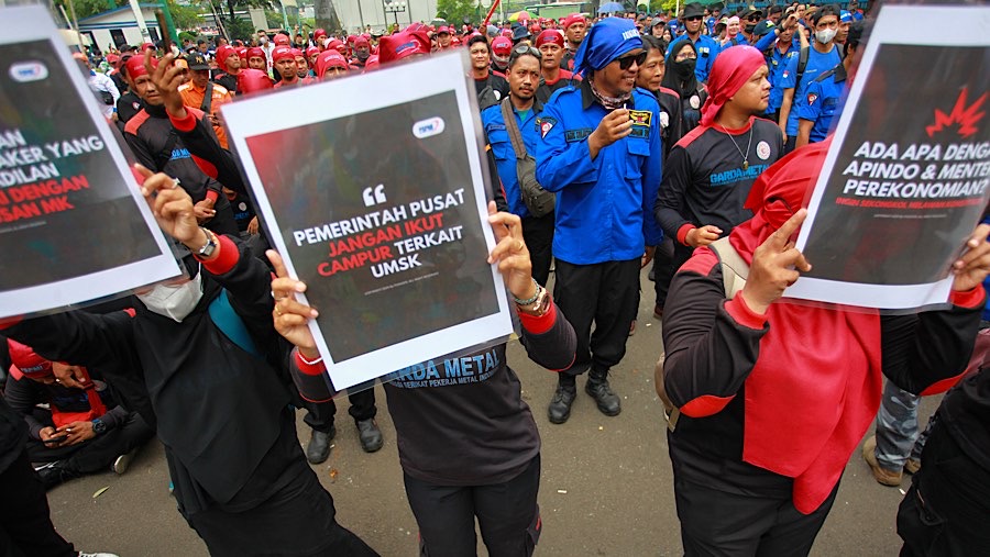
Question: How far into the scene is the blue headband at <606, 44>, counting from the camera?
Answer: I'd say 1.861 metres.

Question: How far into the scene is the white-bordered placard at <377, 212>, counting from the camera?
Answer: I'd say 0.928 metres.

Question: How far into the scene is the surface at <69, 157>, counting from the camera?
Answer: I'd say 0.890 metres.

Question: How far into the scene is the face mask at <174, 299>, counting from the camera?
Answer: I'd say 1.216 metres.

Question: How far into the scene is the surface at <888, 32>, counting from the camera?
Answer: I'd say 0.823 metres.

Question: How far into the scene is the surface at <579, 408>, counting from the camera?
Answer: I'd say 2.359 metres.

